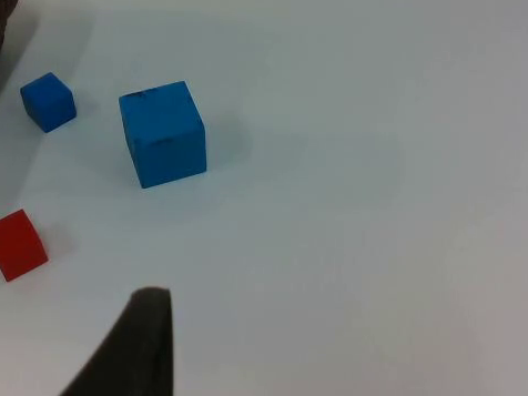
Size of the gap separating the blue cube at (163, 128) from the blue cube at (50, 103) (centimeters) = 5.4 centimetres
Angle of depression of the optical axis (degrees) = 54 degrees
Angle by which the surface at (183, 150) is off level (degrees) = 88 degrees
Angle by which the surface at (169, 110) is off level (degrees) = 0 degrees
